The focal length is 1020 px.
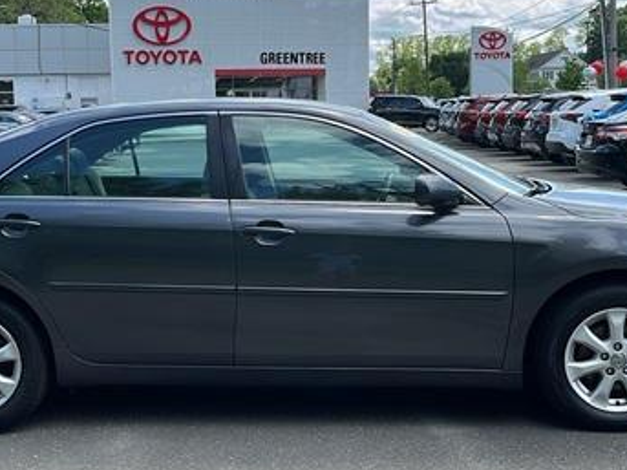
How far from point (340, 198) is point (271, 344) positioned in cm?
75

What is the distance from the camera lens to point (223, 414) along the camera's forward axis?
5.06 metres

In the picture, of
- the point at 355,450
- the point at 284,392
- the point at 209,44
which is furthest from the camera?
the point at 209,44

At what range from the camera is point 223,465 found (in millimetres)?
4413

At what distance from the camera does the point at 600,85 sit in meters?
48.8

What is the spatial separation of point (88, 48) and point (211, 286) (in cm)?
4333

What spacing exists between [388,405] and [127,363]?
1.36 metres

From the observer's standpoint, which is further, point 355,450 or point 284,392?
point 284,392

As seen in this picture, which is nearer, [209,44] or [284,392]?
[284,392]

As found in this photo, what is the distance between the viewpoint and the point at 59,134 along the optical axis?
485 centimetres

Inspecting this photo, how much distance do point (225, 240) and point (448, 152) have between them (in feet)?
4.02

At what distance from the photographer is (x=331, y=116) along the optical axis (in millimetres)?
4839

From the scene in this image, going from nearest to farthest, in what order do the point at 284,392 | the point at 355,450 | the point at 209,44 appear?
the point at 355,450
the point at 284,392
the point at 209,44

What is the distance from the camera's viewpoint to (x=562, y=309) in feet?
15.4

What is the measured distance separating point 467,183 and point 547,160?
752 inches

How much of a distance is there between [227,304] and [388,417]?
3.34ft

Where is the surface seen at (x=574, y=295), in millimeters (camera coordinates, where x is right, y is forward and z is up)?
(1195, 4712, -276)

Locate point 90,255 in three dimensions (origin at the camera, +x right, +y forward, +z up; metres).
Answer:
(-1.03, 4.66, -0.09)

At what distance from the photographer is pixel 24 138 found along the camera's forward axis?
15.9ft

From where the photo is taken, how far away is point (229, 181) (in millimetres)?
4737

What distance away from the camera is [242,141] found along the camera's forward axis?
4.81m

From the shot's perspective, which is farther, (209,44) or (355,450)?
(209,44)

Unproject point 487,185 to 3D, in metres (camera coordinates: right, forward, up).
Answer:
(0.82, 4.82, 0.23)
